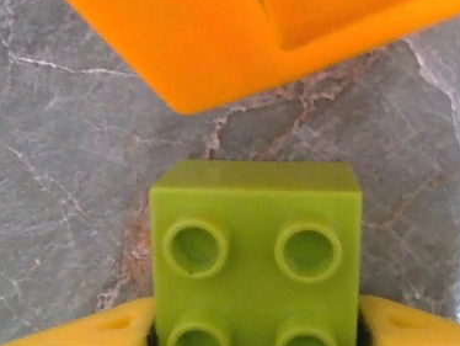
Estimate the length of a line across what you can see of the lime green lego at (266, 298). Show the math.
Physical size ~ 3.1 cm
Edges: (155, 298), (359, 298)
Size in pixels = 359 - 155 = 204 px
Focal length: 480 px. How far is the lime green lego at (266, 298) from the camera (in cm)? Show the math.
Depth = focal length * physical size / size in pixels = 480 * 3.1 / 204 = 7.3 cm
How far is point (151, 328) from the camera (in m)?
0.077
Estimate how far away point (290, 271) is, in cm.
6.8
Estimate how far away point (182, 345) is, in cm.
7.5
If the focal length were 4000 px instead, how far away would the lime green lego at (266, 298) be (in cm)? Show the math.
Depth = focal length * physical size / size in pixels = 4000 * 3.1 / 204 = 60.8 cm
